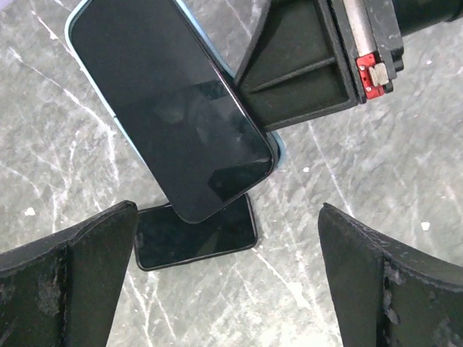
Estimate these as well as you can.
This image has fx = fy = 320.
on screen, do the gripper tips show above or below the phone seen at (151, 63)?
below
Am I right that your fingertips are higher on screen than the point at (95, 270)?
yes
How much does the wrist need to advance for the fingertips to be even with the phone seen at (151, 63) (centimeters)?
7.7 cm
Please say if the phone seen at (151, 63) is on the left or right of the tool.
left
